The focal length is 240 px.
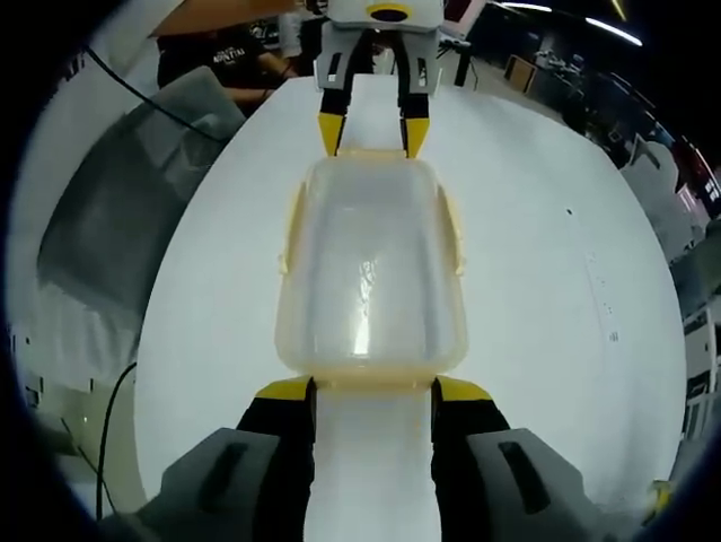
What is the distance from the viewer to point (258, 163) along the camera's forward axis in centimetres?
30.1

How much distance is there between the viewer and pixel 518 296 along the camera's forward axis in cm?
20.7

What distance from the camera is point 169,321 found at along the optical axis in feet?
0.632

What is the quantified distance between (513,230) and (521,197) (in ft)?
0.260

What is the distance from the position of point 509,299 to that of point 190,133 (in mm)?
522

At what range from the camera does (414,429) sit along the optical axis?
15.5cm

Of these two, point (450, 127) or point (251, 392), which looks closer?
point (251, 392)

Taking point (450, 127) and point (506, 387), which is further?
point (450, 127)

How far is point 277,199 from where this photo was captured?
265mm

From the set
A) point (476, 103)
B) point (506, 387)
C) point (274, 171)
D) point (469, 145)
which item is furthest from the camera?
point (476, 103)

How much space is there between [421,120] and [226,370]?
0.275 m

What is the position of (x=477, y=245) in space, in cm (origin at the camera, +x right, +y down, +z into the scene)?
(12.6, -2.8, 23.4)

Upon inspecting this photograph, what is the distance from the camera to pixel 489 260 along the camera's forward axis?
226 millimetres

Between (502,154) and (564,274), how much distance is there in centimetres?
23.5

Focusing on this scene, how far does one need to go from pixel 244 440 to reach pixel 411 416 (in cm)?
14.6

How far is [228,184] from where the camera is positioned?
283mm

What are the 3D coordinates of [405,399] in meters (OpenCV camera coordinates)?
(0.035, 0.101, 0.167)

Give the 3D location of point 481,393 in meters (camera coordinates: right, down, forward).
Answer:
(0.051, 0.052, 0.083)

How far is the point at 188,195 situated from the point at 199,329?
0.753 ft

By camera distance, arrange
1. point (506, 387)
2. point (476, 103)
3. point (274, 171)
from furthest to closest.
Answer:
point (476, 103) > point (274, 171) > point (506, 387)

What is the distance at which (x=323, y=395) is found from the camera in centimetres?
16.9

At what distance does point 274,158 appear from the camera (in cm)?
30.4

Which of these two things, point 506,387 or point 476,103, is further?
point 476,103
